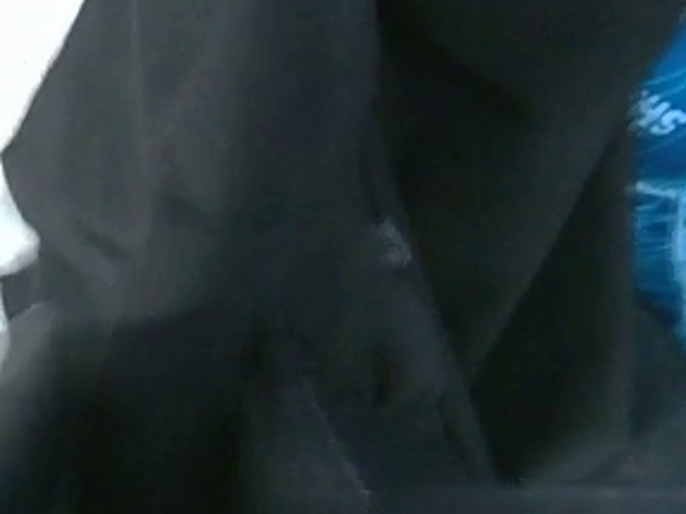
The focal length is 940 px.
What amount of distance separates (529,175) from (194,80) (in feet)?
0.334

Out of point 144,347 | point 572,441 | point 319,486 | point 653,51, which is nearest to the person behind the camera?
point 319,486

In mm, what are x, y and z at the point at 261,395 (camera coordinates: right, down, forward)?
(-10, 16, 112)

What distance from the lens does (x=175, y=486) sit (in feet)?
0.396

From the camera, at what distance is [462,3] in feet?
0.664

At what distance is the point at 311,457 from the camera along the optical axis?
0.088m

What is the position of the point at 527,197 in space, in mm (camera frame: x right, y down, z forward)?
(39, -13, 211)

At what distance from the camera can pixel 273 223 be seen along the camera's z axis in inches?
4.99

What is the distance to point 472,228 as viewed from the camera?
8.42 inches

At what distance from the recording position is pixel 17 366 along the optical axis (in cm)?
10.9

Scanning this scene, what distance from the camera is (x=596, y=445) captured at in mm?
244

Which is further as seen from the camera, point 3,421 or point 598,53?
point 598,53

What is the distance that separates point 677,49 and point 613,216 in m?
0.041

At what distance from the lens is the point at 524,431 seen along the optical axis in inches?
9.60

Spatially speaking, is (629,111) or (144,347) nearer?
(144,347)

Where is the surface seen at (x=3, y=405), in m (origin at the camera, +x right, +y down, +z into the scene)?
(-0.037, 0.016, 0.099)

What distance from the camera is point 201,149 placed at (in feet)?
0.404

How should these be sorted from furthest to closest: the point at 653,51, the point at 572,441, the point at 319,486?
1. the point at 572,441
2. the point at 653,51
3. the point at 319,486

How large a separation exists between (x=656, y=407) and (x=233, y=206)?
17.2 centimetres

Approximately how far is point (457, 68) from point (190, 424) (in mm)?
116

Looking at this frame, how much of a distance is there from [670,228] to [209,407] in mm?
150
